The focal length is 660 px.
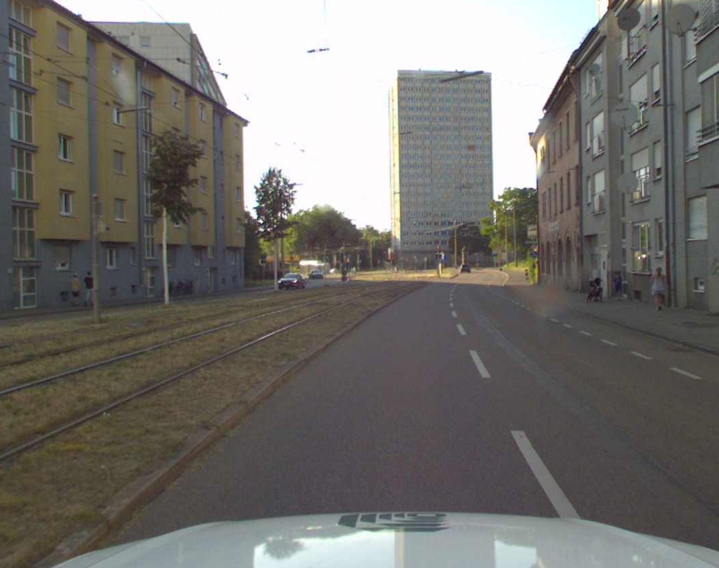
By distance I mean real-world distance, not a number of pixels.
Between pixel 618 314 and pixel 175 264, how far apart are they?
115ft

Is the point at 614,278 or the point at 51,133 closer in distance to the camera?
the point at 614,278

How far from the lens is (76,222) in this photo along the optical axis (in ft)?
114

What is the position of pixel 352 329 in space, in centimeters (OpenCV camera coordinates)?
(-12, 112, 1676)

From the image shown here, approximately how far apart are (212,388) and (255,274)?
232 feet

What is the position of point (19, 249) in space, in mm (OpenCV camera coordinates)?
(-15840, -1601, 31509)

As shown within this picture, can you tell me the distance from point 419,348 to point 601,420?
623 cm

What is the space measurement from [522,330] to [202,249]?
39880 mm

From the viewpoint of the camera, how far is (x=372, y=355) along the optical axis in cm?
1149

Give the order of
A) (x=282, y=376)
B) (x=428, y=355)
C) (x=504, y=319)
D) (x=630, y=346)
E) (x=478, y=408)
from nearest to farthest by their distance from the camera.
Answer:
(x=478, y=408)
(x=282, y=376)
(x=428, y=355)
(x=630, y=346)
(x=504, y=319)

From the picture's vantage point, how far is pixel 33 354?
1107cm

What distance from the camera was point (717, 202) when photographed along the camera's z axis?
59.4 ft

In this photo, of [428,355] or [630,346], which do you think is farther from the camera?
[630,346]

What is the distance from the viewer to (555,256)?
4483cm

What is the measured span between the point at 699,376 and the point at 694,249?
12.6m

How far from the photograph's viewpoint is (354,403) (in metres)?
7.43

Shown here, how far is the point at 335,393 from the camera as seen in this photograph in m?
8.10

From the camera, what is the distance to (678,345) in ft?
42.2

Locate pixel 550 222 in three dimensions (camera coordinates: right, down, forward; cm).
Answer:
(1411, -445, 4766)

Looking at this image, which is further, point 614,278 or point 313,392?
point 614,278

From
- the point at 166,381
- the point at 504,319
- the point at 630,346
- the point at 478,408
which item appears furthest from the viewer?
the point at 504,319

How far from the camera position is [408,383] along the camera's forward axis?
875 centimetres

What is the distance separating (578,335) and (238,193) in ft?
159
